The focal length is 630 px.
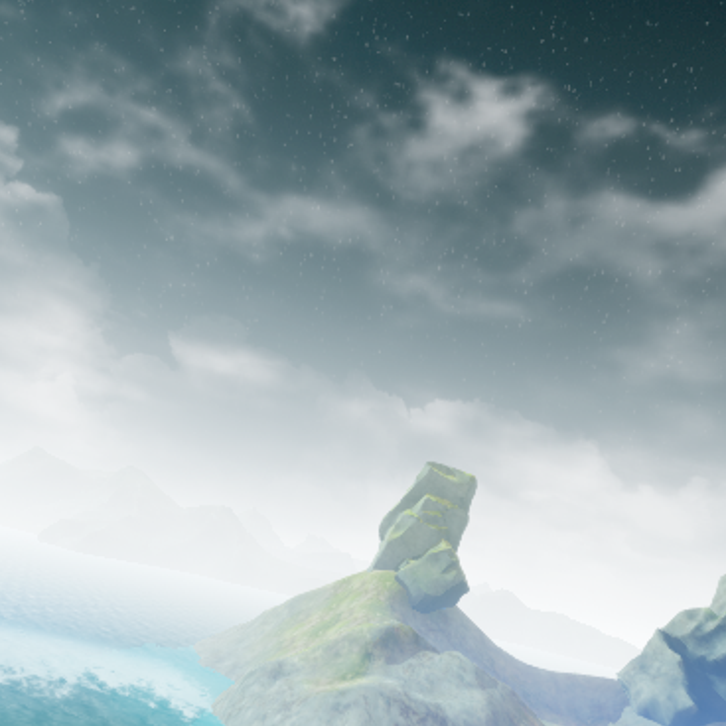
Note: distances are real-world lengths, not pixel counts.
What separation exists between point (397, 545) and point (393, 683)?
92.3 feet

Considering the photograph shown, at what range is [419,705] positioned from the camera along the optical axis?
42.3m

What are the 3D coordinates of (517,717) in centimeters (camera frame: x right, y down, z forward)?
(1090, 2525, 4644)

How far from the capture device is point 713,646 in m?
61.7

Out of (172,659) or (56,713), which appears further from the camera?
(172,659)

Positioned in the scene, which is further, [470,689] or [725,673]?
[725,673]

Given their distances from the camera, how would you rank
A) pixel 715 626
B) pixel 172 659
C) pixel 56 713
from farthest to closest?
pixel 172 659 → pixel 715 626 → pixel 56 713

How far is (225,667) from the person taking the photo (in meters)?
62.0

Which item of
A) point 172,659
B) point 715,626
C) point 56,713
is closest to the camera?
point 56,713

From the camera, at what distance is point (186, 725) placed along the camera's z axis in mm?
49877

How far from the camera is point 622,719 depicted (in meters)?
60.3

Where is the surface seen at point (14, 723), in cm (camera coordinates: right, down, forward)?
(-3137, 3232, 5690)

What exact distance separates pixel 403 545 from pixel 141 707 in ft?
99.2

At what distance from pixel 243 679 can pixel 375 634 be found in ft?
34.3

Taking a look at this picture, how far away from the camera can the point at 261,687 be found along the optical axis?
1768 inches

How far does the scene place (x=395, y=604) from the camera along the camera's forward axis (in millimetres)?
63770

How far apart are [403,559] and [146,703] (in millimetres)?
28839

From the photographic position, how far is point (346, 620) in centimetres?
6071

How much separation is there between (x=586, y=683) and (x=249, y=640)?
114 feet

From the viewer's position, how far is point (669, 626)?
2609 inches

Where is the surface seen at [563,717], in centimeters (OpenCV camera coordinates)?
(1847, 3300, 6083)

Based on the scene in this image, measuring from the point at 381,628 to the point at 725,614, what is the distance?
113 ft
